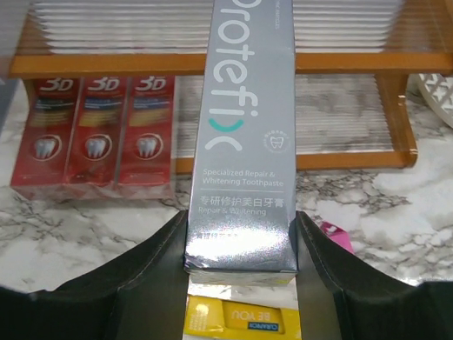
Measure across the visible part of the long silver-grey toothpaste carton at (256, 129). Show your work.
Real size ≈ 4.1 cm
Endpoints: (198, 129), (294, 129)
Size in pixels = 294 - 198 = 96 px
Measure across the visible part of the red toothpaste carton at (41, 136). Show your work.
Real size ≈ 5.5 cm
Endpoints: (23, 134), (70, 141)
Size in pixels = √((70 - 23)² + (141 - 134)²) = 48 px
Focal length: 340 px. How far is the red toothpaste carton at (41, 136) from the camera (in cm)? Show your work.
Distance from the camera = focal length × real size / size in pixels = 340 × 5.5 / 48 = 39.0 cm
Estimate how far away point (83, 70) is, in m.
0.31
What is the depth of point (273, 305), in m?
0.38
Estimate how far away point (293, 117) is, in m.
0.15
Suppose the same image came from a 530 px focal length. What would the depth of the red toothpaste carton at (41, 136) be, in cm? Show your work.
Distance from the camera = focal length × real size / size in pixels = 530 × 5.5 / 48 = 60.7 cm
